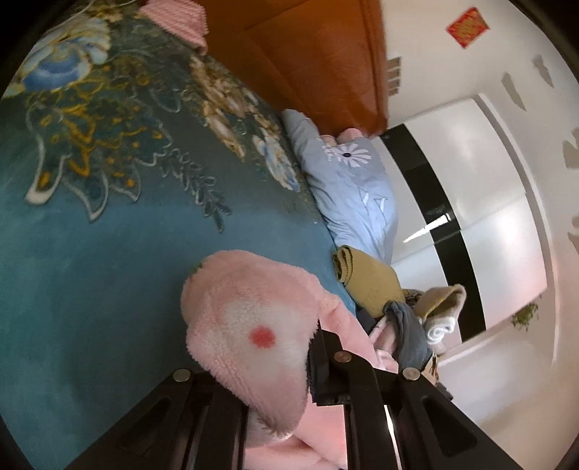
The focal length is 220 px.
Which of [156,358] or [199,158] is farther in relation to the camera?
[199,158]

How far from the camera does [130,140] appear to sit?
12.7 centimetres

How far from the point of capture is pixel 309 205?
1.954 ft

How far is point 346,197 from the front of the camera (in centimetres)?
85.4

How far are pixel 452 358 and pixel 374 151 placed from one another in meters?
3.339

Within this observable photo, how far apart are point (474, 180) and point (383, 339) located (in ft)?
6.070

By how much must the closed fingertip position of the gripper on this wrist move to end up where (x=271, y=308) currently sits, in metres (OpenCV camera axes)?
(-0.008, -0.014, -0.047)

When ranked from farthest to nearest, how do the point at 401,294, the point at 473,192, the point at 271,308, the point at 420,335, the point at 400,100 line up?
the point at 473,192 > the point at 400,100 > the point at 401,294 > the point at 420,335 > the point at 271,308

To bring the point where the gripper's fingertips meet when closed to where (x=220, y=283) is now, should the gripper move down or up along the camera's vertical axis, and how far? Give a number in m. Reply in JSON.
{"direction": "up", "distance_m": 0.023}

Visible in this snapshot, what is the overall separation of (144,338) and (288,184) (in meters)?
0.465

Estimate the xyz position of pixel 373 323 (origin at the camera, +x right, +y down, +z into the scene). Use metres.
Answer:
(0.209, 0.179, 0.532)

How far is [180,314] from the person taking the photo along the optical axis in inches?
4.98

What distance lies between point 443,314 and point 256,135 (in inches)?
26.20

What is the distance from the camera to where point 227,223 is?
8.71 inches

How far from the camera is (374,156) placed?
106.1 centimetres

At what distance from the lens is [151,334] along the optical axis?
0.331ft

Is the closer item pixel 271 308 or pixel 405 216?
pixel 271 308

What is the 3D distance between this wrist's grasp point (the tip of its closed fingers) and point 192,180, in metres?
0.156

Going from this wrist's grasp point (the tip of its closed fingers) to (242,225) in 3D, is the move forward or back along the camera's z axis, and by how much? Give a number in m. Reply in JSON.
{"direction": "forward", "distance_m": 0.117}

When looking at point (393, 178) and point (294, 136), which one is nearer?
point (294, 136)

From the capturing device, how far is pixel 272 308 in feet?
0.273

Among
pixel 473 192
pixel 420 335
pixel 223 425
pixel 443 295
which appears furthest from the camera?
pixel 473 192

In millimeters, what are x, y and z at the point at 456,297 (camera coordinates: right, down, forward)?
(467, 122, 500)

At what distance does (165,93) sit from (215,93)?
0.587ft

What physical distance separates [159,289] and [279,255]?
0.197m

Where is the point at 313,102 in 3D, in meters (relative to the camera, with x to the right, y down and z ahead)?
(0.092, -0.662, 0.802)

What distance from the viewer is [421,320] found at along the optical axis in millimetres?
540
